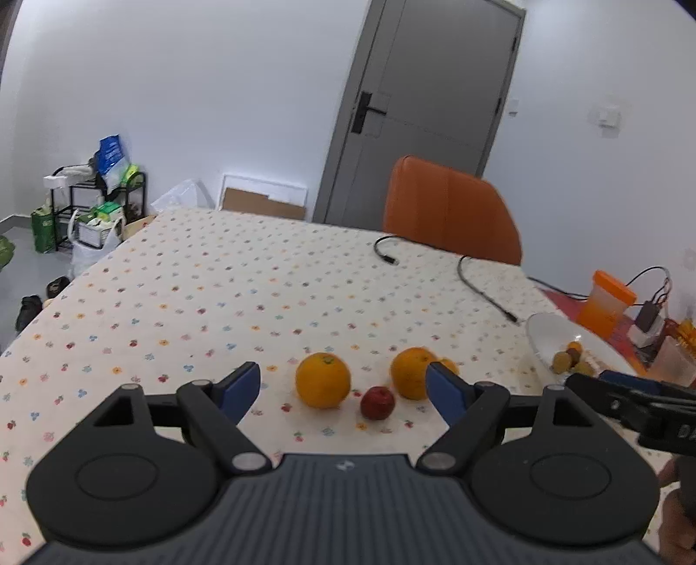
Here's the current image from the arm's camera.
When the grey door and the small red fruit are compared by camera distance, the farther is the grey door.
